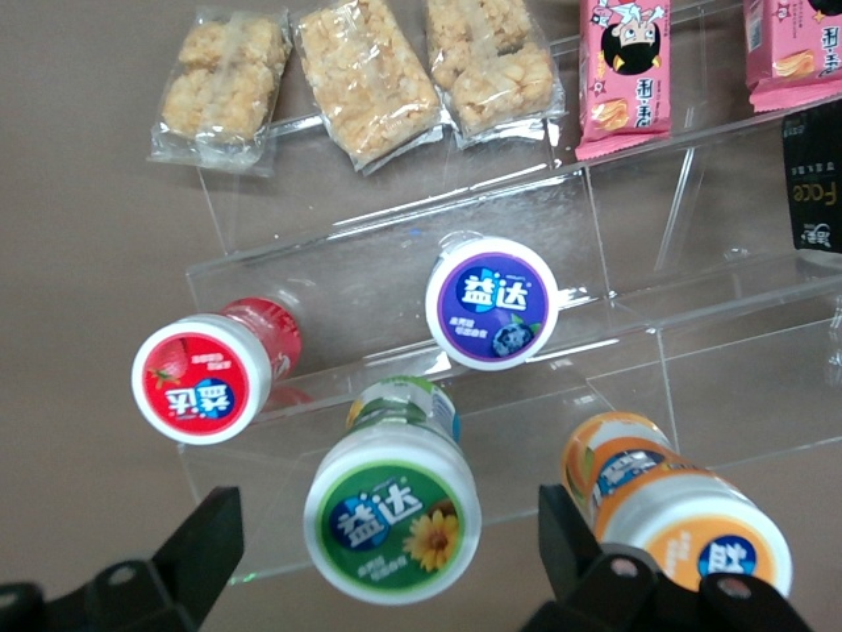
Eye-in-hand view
If every pixel's x is replaced by image width minus x, does the green gum near column 394, row 514 then sit to the left or right of the orange-lidded canister near column 678, row 506?
right

Leave the leftmost of the two items and take the other. Which one gets taken, the green gum near column 394, row 514 or the orange-lidded canister near column 678, row 506?
the orange-lidded canister

